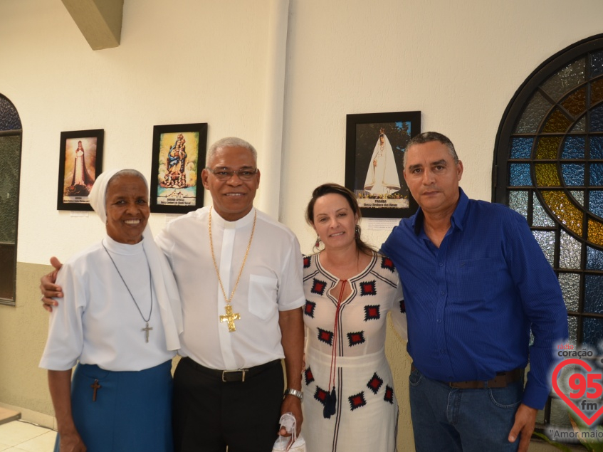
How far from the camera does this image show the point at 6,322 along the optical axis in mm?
4522

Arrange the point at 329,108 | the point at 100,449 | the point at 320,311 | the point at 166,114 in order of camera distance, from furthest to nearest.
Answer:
the point at 166,114, the point at 329,108, the point at 320,311, the point at 100,449

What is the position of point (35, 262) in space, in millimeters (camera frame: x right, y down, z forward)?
(-2538, 347, 4386)

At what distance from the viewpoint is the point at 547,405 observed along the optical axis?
267 cm

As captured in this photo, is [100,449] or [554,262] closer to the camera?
[100,449]

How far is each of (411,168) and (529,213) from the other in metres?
1.30

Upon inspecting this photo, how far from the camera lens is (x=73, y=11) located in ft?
12.7

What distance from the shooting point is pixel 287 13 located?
331cm

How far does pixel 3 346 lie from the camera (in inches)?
178

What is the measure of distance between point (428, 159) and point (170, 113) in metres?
2.65

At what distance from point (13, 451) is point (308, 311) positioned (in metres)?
3.26

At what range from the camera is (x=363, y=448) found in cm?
187

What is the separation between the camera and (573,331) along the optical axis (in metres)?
2.64

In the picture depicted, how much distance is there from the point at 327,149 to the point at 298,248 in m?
1.32

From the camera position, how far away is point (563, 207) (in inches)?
105

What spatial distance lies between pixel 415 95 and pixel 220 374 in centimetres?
216

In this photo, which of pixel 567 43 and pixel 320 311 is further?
pixel 567 43

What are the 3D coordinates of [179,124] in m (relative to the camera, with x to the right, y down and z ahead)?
(-1.00, -0.84, 3.73)

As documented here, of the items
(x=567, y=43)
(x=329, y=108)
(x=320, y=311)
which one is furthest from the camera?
(x=329, y=108)

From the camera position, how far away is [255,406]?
182 cm

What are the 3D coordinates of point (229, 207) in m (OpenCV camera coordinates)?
(-0.30, -0.08, 1.92)

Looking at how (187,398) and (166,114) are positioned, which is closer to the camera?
(187,398)

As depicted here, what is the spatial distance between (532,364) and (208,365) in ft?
4.16
